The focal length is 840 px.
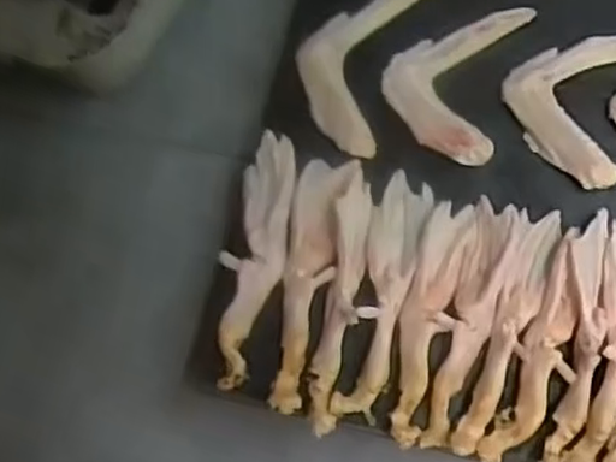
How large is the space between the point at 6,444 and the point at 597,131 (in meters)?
0.477

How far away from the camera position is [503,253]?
0.566 m

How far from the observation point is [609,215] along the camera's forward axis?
22.84 inches

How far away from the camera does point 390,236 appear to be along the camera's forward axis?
58.7 cm

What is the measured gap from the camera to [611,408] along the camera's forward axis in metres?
0.527

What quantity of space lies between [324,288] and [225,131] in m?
0.233

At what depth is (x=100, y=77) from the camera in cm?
63.4

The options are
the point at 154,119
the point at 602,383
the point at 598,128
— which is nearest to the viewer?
the point at 602,383

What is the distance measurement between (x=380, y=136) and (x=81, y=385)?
0.298 metres

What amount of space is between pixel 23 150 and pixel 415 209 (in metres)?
0.339

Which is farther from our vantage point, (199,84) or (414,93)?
(199,84)

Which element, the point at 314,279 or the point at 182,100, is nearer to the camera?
the point at 314,279

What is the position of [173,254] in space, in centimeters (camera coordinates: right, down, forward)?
(-10.7, 1.9, 67.1)

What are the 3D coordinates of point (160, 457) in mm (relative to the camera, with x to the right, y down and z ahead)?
(-108, 166, 617)

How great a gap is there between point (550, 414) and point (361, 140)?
22.9 centimetres

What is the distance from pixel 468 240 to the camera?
584 millimetres

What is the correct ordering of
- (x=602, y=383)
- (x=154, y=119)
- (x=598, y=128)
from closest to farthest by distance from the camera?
(x=602, y=383) → (x=598, y=128) → (x=154, y=119)

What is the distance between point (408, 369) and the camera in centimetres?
55.1

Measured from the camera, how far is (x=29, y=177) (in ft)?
2.335

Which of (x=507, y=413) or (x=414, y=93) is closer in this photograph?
(x=507, y=413)

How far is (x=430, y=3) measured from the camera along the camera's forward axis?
647 millimetres

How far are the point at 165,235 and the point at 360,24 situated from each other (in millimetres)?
223

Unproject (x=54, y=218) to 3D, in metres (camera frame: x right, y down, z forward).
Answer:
(-0.212, -0.011, 0.707)
